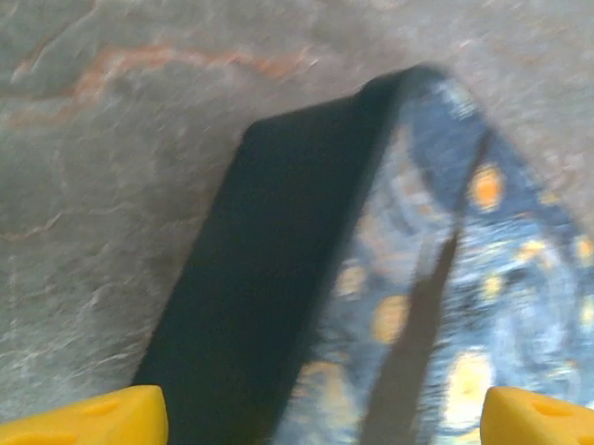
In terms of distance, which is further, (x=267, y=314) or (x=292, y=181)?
(x=292, y=181)

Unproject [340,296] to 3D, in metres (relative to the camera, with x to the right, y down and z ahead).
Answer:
(0.009, 0.015, 0.091)

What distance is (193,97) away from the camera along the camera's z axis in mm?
151

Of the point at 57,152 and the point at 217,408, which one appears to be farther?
the point at 57,152

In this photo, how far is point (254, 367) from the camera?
94 mm

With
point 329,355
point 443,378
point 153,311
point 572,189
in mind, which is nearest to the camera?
point 329,355

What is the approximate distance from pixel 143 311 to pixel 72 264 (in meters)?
0.026

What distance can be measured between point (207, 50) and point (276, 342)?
0.105 metres

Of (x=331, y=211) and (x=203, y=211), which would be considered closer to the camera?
(x=331, y=211)

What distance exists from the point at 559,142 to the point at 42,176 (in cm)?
30.8

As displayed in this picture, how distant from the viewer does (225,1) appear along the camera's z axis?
0.156 meters

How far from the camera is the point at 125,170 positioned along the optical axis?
0.139 meters

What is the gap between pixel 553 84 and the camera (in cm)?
29.3

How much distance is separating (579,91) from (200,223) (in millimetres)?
301

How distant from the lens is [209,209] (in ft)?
0.510

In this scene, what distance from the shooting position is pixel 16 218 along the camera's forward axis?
12.3cm

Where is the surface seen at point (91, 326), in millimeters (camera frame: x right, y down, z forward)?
(-60, 31, 135)

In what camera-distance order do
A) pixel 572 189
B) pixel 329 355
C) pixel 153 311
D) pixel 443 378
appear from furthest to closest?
pixel 572 189, pixel 153 311, pixel 443 378, pixel 329 355

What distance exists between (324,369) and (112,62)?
10.7 cm

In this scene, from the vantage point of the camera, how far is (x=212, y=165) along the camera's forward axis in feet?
0.510

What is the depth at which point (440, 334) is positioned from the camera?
111 mm

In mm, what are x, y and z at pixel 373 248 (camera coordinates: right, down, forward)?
(16, 6, 96)

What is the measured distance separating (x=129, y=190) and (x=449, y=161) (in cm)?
9.3
